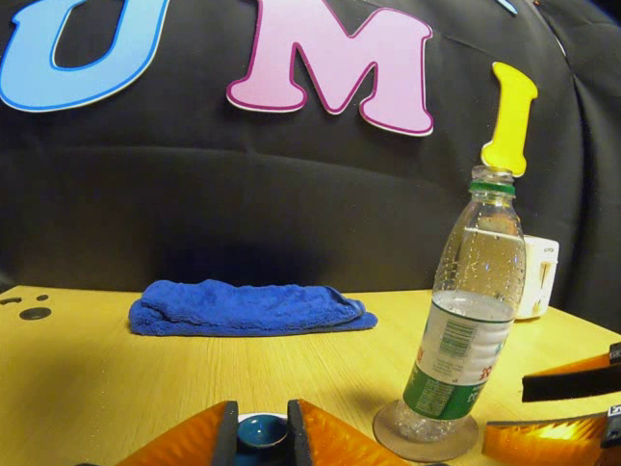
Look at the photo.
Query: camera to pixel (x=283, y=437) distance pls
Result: 0.103 metres.
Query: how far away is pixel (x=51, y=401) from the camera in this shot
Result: 0.160 metres.
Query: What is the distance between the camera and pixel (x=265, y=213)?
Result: 0.489 metres.
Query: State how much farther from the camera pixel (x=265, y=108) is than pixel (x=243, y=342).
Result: 0.067 metres.
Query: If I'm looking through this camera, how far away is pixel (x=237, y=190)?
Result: 0.461 metres.
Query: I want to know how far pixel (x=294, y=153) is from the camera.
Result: 0.467 metres.
